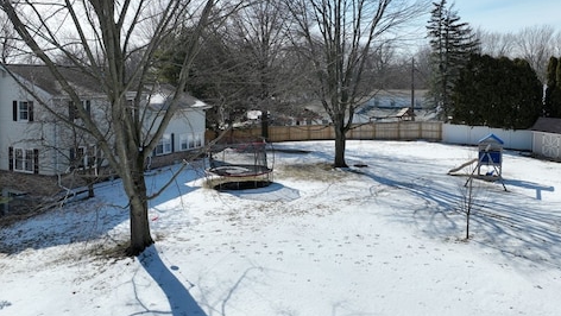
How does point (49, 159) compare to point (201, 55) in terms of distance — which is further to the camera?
point (49, 159)

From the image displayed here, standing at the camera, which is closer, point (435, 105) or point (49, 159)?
point (49, 159)

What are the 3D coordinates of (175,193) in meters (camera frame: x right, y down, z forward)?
(-3.63, 1.21, 16.75)

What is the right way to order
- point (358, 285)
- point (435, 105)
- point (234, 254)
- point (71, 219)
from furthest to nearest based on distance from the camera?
point (435, 105)
point (71, 219)
point (234, 254)
point (358, 285)

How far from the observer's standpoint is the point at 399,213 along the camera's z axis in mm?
13016

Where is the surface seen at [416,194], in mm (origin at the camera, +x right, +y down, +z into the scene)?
(4398, 1174, 15604)

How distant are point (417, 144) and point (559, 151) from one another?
8.52 metres

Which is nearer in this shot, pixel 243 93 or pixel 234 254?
pixel 234 254

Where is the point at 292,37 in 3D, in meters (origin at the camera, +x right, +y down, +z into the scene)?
(0.59, -5.64, 22.88)

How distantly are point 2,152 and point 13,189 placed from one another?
165 centimetres

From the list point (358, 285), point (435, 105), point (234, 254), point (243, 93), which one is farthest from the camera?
point (435, 105)

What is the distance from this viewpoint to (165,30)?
9.51m

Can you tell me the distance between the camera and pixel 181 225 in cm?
1235

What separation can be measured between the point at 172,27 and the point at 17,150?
15176 mm

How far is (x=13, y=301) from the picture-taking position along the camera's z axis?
815 centimetres

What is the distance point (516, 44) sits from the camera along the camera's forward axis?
6920 centimetres

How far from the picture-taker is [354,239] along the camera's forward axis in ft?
34.6

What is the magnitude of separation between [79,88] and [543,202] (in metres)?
16.9

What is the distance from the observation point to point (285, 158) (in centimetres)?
2491

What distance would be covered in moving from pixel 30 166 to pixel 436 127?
25.0 metres

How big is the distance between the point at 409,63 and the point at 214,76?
3829cm

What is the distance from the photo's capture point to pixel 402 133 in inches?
1346

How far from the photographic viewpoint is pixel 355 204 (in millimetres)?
14059
